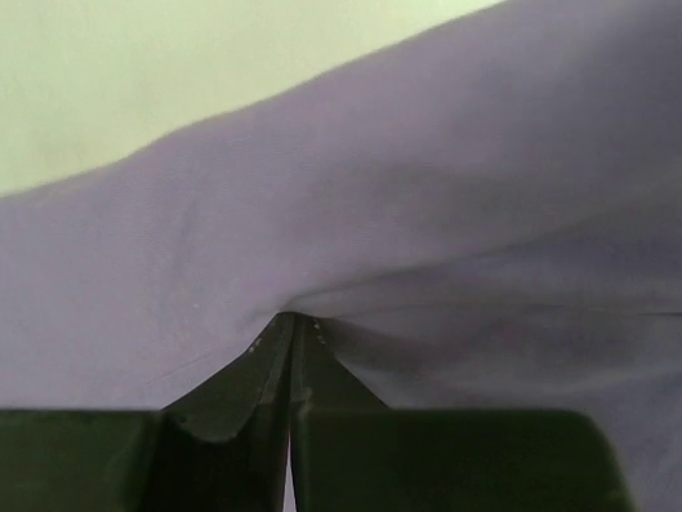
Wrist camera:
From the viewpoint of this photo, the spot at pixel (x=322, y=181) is 12.6 cm away.
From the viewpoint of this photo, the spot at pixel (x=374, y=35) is 11.3 cm away.
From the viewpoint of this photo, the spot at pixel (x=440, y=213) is 11.7 cm away.
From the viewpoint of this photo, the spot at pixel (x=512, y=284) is 11.9 cm away.
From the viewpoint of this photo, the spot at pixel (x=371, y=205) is 12.5 cm away.
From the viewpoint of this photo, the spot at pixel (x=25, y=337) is 21.1 cm away.
